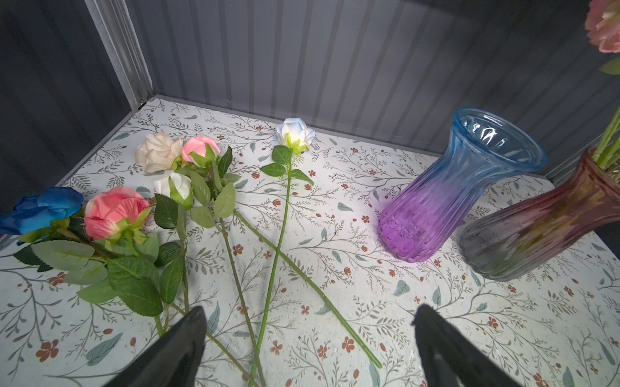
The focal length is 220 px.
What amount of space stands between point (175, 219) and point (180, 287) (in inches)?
3.43

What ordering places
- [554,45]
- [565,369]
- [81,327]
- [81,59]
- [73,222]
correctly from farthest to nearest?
[554,45] > [81,59] > [565,369] > [73,222] > [81,327]

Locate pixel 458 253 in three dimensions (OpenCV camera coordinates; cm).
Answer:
(28.1, 10.7, 41.2)

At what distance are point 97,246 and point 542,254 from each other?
0.599 metres

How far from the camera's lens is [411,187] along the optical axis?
0.334m

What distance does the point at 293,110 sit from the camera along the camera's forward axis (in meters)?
0.580

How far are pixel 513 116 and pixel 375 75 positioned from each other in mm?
380

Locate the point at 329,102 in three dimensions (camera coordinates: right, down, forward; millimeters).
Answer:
(48, -218, 557)

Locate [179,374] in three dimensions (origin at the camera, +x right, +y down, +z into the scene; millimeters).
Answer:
(-47, 62, 79)

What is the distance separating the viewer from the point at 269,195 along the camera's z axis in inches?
16.04

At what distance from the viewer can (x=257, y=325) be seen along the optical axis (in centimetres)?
27.7

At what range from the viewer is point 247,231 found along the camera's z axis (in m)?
0.355

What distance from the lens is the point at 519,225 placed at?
31.9cm

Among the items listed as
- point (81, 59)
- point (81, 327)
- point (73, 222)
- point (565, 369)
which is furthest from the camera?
point (81, 59)

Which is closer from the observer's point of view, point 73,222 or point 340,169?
point 73,222

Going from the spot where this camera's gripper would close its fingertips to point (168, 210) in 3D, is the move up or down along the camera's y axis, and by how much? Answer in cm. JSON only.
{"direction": "up", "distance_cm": 2.8}

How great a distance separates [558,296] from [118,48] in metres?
0.977

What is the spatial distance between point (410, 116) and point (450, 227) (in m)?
0.361

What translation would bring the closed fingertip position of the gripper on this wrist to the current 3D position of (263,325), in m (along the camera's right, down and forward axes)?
(-0.057, 0.101, 0.173)

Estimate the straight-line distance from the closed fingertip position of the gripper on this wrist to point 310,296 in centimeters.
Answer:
23.4

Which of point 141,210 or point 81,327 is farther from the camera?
point 141,210

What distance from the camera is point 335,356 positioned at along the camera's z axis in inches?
10.75

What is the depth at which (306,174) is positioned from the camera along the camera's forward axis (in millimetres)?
461

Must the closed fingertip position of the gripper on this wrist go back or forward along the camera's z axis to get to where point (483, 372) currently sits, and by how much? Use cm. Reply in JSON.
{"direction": "back", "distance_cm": 3.4}

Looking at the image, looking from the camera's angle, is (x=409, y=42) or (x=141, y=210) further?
(x=409, y=42)

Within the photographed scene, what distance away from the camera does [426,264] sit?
38.2cm

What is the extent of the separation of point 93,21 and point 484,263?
0.818m
